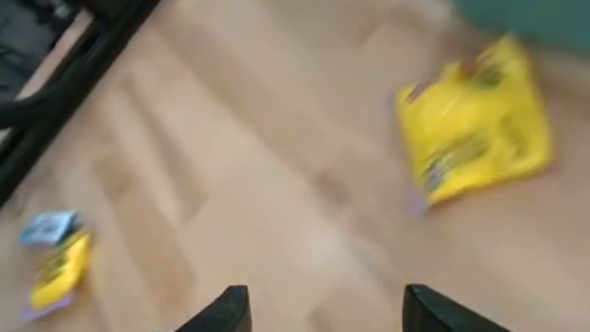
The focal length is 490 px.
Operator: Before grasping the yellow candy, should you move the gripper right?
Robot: Yep.
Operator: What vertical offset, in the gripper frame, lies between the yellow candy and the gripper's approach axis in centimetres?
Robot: About 1.4 centimetres up.
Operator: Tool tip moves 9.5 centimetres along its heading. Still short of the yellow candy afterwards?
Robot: Yep.
